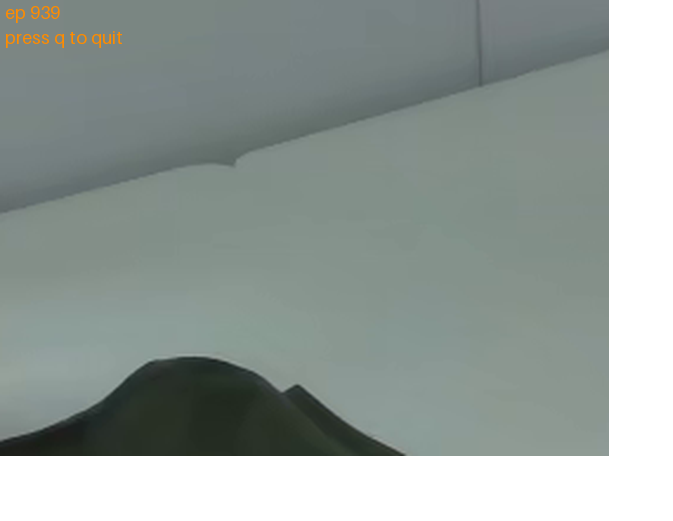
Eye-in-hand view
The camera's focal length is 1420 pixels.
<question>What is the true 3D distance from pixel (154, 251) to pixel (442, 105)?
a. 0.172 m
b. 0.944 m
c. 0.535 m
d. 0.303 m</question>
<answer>d</answer>
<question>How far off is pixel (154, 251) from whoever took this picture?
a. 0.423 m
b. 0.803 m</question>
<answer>b</answer>
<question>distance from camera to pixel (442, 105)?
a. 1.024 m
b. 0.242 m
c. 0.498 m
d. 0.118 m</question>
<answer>a</answer>
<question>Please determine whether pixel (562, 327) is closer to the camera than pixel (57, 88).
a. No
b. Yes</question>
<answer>b</answer>
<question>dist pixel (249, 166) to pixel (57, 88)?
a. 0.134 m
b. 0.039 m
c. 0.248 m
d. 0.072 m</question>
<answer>a</answer>
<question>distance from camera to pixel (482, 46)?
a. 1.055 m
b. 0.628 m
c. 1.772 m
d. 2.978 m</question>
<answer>a</answer>
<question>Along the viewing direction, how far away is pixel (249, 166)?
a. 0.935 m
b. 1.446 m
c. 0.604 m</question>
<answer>a</answer>
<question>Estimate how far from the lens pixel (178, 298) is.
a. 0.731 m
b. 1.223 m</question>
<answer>a</answer>
